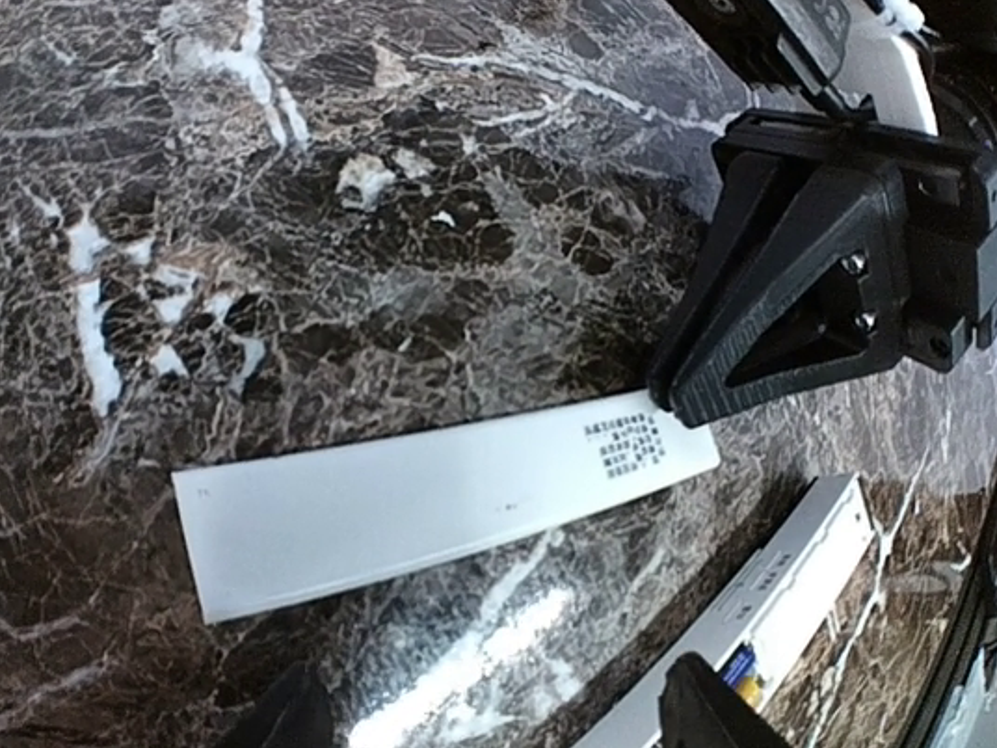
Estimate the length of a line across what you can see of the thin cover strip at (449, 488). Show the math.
Actual span ≈ 2.8 cm
Opposite edges: (436, 430), (464, 555)
Span in pixels = √((464 − 436)² + (555 − 430)²) = 128 px
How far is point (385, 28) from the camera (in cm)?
16.0
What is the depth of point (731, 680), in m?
0.151
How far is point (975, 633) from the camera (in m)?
0.348
